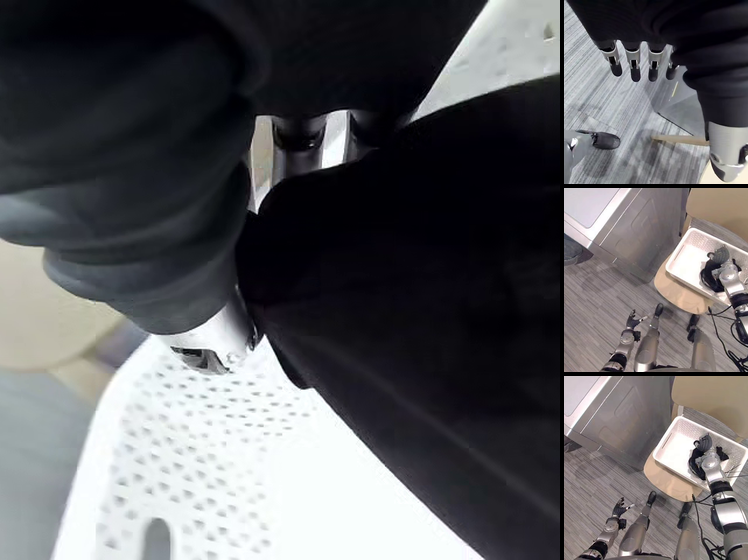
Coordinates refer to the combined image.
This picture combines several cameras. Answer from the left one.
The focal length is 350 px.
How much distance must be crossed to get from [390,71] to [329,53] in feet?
0.055

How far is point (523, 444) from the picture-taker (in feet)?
0.207

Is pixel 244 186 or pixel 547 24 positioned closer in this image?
pixel 244 186

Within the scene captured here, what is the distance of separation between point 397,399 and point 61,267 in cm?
7.1

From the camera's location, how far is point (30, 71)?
36 mm

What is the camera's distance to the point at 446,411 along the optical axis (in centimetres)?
7.0

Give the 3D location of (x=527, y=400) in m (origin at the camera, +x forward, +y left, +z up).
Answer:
(0.065, -0.042, -0.021)

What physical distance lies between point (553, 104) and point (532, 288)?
0.037 meters

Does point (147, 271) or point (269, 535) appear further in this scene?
point (269, 535)

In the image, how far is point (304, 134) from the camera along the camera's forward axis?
0.110 metres

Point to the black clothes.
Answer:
[455,351]

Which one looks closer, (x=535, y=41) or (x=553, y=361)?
(x=553, y=361)

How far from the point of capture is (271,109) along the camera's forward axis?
7.5 cm

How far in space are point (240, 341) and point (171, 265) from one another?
0.036m

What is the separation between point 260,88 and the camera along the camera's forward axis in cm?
6.5

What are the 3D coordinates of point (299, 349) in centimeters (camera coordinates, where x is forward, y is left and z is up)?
(8.4, -0.4, -1.6)

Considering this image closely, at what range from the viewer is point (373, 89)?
7.9 centimetres

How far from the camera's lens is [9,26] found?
34 millimetres
